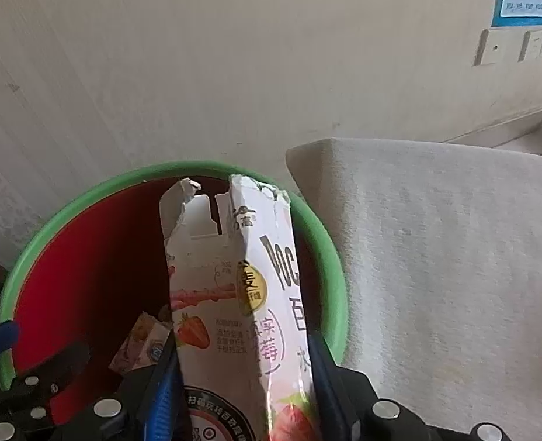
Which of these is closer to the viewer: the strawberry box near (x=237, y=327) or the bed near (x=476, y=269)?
strawberry box

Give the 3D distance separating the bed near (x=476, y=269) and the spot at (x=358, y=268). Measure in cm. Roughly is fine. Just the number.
9

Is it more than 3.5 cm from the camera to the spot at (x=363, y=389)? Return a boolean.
true

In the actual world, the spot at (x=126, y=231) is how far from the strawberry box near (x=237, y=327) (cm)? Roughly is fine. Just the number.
25

